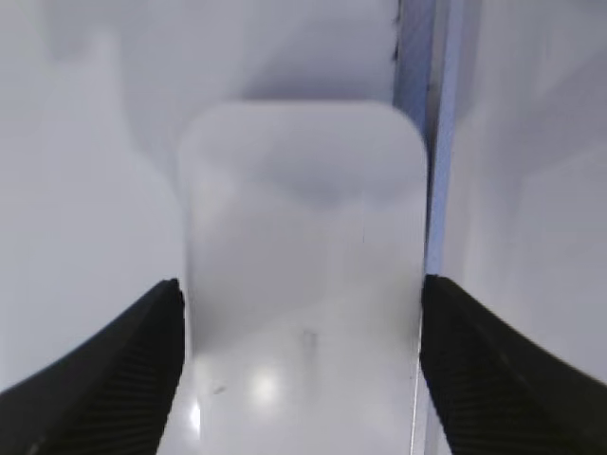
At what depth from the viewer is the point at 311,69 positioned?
140mm

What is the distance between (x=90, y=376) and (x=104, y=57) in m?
0.10

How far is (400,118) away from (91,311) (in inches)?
4.72

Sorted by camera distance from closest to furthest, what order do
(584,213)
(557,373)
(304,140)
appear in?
(557,373), (304,140), (584,213)

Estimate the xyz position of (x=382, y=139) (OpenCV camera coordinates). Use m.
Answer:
(0.020, -0.018, 0.118)

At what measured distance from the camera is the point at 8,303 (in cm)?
15.6

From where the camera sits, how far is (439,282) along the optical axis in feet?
0.37

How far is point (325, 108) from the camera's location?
117mm

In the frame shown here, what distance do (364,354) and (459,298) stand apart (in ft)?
0.12

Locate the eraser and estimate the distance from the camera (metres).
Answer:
[303, 209], 0.118 metres

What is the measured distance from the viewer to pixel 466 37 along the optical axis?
147 mm

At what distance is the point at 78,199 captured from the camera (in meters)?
0.15

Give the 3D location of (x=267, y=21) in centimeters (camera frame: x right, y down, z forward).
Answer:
(-1.1, -5.5, 13.5)

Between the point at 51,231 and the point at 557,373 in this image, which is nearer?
the point at 557,373

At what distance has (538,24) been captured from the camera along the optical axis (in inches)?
5.82

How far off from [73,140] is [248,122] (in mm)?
62

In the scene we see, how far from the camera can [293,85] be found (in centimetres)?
14.1
